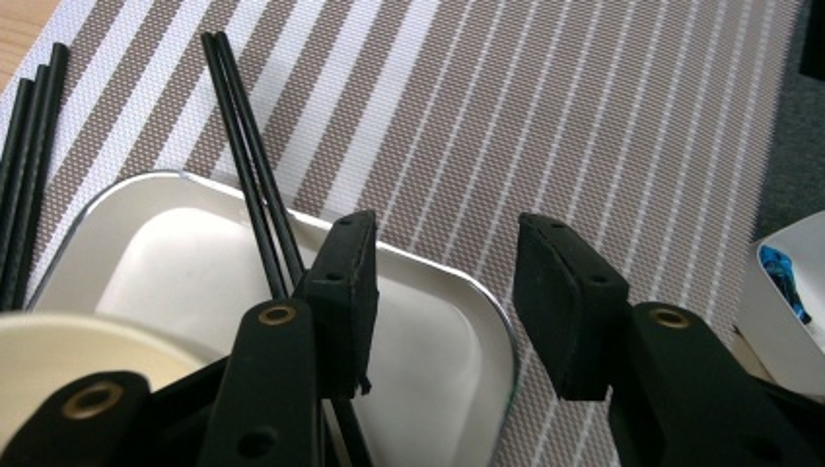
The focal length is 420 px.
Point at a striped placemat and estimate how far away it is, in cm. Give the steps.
Pixel: (460, 111)
Endpoints: (63, 109), (761, 170)
Size in pixels = sqrt((761 - 63)**2 + (170 - 109)**2) = 701 px
Real size ~ 28.0 cm
Depth = focal length * real size / size in pixels = 420 * 28.0 / 701 = 16.8 cm
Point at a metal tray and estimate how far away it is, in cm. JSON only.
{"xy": [156, 265], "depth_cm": 15.2}
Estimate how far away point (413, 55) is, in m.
0.172
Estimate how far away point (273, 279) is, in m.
0.137
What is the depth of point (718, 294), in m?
0.158
